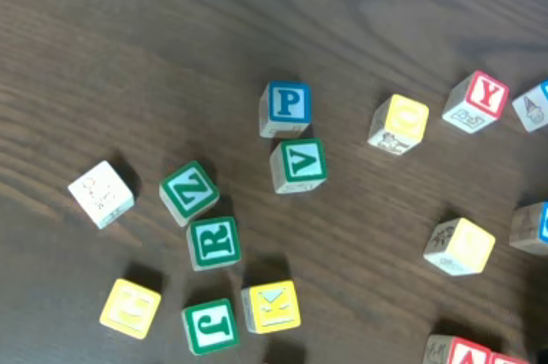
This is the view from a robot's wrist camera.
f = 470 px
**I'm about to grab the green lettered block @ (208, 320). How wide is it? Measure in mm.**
31 millimetres

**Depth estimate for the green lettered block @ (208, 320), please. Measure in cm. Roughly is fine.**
29 centimetres

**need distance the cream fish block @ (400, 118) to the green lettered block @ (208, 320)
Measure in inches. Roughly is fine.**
8 inches

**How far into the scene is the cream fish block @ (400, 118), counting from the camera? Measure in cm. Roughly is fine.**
34 centimetres

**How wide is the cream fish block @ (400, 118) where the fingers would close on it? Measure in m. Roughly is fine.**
0.04 metres

